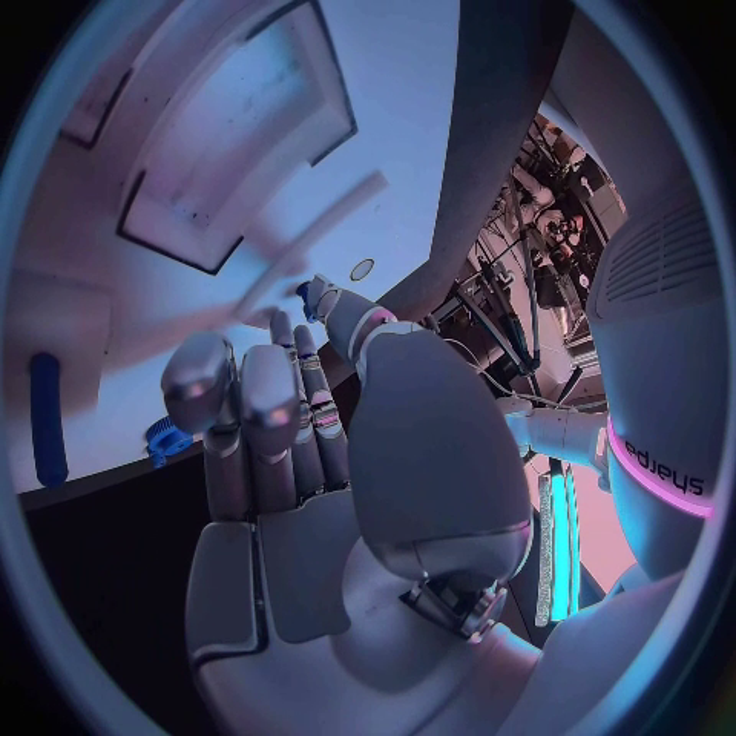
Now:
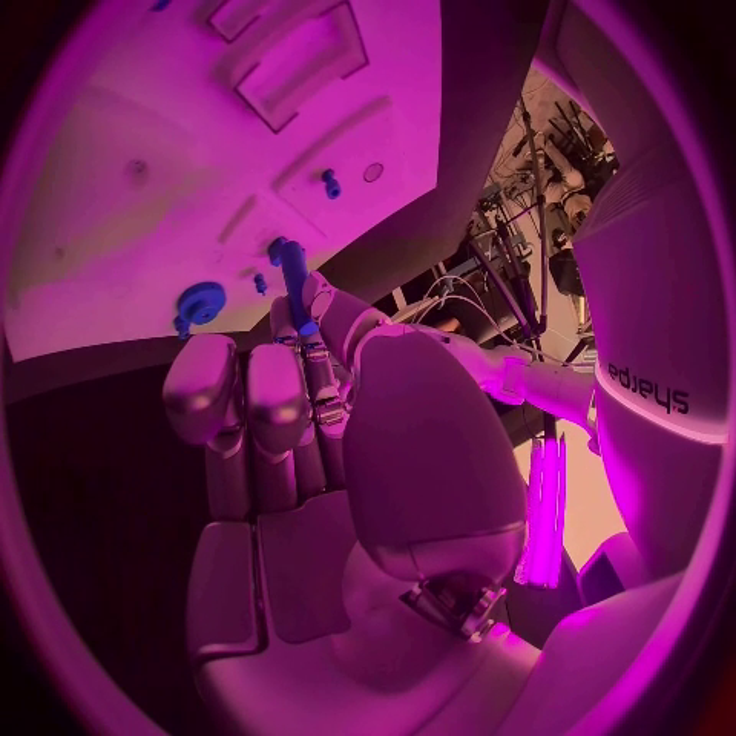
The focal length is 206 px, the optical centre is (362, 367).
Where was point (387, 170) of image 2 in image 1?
[377, 262]
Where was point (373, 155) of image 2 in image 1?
[362, 250]
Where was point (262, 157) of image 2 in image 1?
[217, 284]
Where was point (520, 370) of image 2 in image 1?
[523, 422]
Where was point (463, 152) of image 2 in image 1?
[459, 218]
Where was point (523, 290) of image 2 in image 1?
[514, 329]
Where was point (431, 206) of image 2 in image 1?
[422, 276]
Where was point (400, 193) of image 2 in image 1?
[392, 276]
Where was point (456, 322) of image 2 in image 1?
hidden
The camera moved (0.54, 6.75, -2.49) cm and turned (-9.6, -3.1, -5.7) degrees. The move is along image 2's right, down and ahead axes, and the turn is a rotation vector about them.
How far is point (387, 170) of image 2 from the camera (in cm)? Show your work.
Same point in image 1: (377, 262)
Lens distortion: too large to triangulate
Depth by eye ~ 18.3 cm
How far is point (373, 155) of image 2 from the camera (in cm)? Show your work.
Same point in image 1: (362, 250)
Lens distortion: too large to triangulate
Depth by eye ~ 15.6 cm
